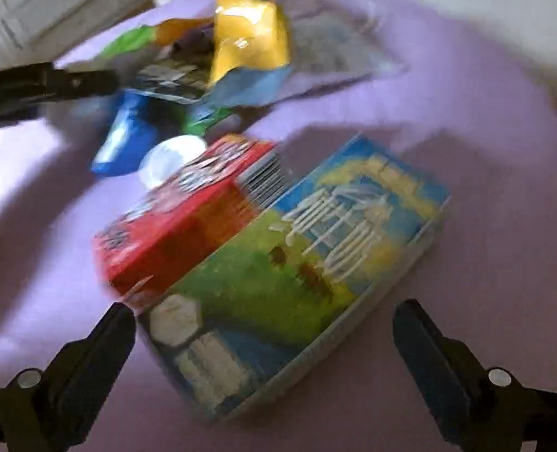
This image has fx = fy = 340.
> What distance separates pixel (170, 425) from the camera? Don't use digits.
twelve centimetres
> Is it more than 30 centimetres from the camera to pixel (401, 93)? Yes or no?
no
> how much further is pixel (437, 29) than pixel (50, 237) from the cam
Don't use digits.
five centimetres
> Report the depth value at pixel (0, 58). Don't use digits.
one hundred thirty centimetres
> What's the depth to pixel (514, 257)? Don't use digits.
thirteen centimetres
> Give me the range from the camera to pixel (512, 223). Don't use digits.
fourteen centimetres
